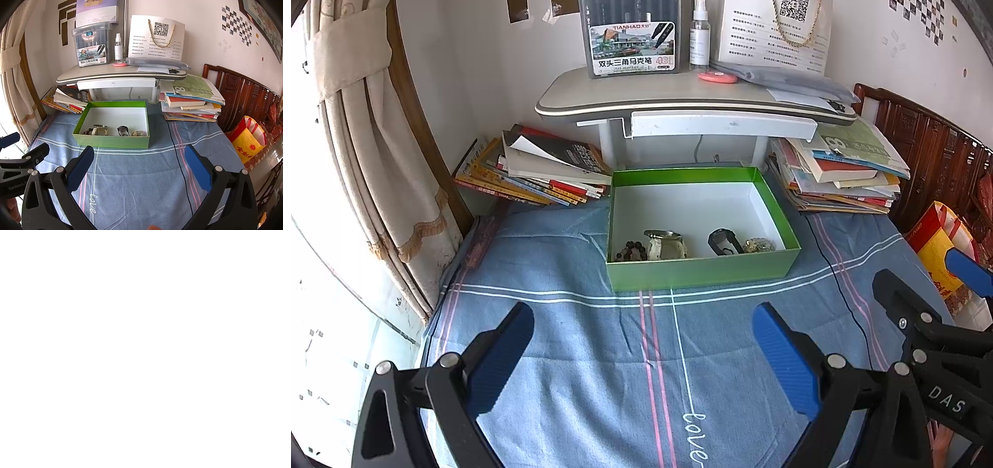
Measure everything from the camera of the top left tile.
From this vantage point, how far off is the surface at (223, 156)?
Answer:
0.336 metres.
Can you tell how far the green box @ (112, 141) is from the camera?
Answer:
0.357 metres.
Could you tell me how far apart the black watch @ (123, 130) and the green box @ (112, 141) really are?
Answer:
0.093 metres.
